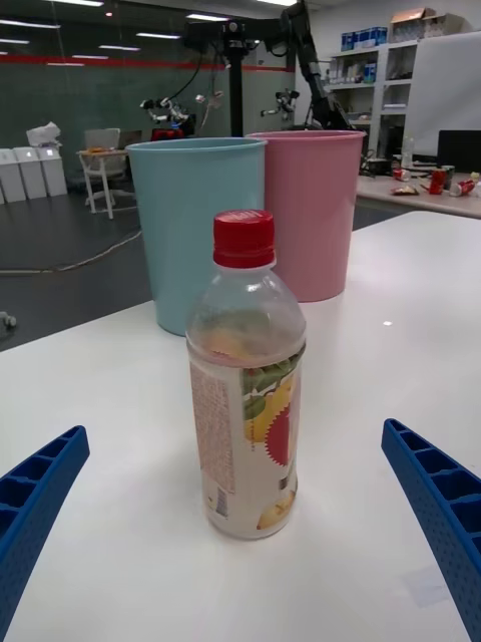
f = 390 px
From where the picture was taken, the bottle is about 21.0 cm away.
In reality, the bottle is 6.2 cm wide.
